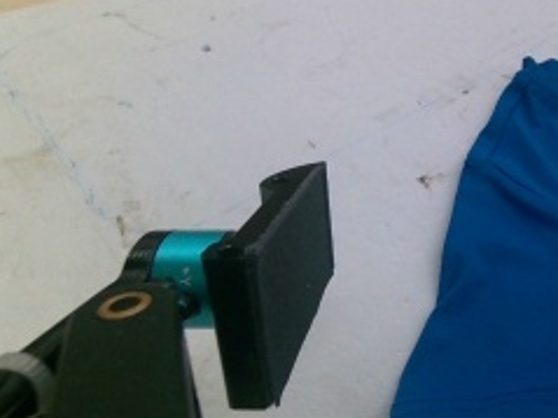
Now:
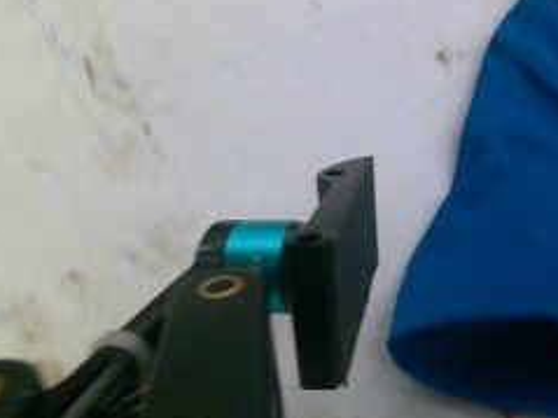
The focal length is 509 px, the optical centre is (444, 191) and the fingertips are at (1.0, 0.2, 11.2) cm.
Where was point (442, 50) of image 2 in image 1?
[423, 173]
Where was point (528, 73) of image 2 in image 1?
[501, 189]
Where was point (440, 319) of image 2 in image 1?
out of view
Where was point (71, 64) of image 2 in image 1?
[106, 221]
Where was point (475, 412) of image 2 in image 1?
out of view
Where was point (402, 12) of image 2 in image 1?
[387, 142]
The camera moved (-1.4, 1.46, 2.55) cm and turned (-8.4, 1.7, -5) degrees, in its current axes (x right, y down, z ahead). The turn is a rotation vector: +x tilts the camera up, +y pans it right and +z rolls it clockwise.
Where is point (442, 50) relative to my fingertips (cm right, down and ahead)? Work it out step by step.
Same point in image 1: (423, 173)
Lens distortion: small
Without the rotation = (423, 173) rotated by (8.4, -1.7, 5) degrees = (412, 95)
Parallax in y = 95 − 50 = 45 px
Pixels from centre = 95 − 191 = -96 px
Depth = (focal length × move down − pixels from centre × move ahead) / parallax = (509 × 1.46 − (-96) × 2.55) / 45 = (743.14 − (-244.8)) / 45 = 987.94 / 45 = 22.0 cm
Right of the camera = (x − centre x) × depth / focal length = (442 − 444) × 22.0 / 509 = -0.1 cm
Down from the camera = (y − centre y) × depth / focal length = (50 − 191) × 22.0 / 509 = -6.1 cm
Offset = (right, down, depth) − fingertips = (-0.1, -6.1, 22.0) − (1.0, 0.2, 11.2) = (-1.1, -6.3, 10.8) cm
Between the fingers? no
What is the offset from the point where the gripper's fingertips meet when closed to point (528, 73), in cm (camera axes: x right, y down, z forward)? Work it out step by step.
Same point in image 1: (501, 189)
Lens distortion: small
Without the rotation = (501, 189) rotated by (8.4, -1.7, 5) degrees = (490, 118)
Parallax in y = 118 − 73 = 45 px
Pixels from centre = 118 − 191 = -73 px
Depth = (focal length × move down − pixels from centre × move ahead) / parallax = (509 × 1.46 − (-73) × 2.55) / 45 = (743.14 − (-186.15)) / 45 = 929.29 / 45 = 20.7 cm
Right of the camera = (x − centre x) × depth / focal length = (528 − 444) × 20.7 / 509 = 3.4 cm
Down from the camera = (y − centre y) × depth / focal length = (73 − 191) × 20.7 / 509 = -4.8 cm
Offset = (right, down, depth) − fingertips = (3.4, -4.8, 20.7) − (1.0, 0.2, 11.2) = (2.4, -5.0, 9.5) cm
Between the fingers? no
